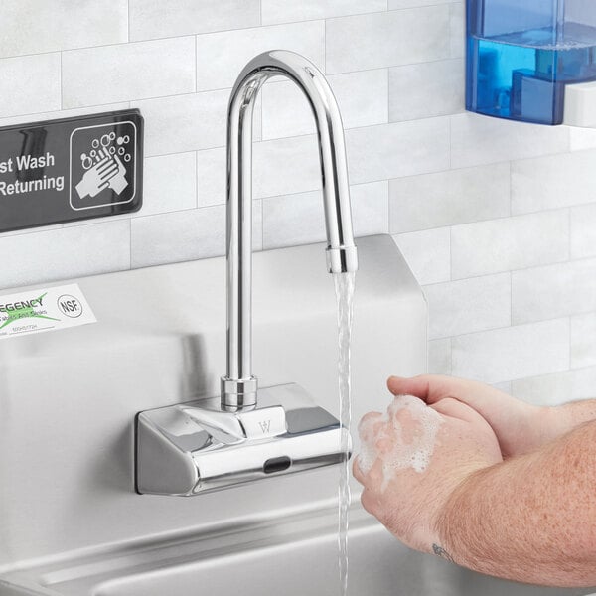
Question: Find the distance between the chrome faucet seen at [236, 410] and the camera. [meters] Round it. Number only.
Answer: 1.5

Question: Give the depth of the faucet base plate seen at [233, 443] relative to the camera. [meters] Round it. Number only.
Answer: 1.5

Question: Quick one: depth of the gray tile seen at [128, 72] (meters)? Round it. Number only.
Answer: 1.5

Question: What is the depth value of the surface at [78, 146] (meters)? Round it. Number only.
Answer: 1.5

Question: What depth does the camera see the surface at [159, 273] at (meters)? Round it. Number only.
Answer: 1.6

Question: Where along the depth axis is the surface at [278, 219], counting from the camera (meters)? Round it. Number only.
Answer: 1.6

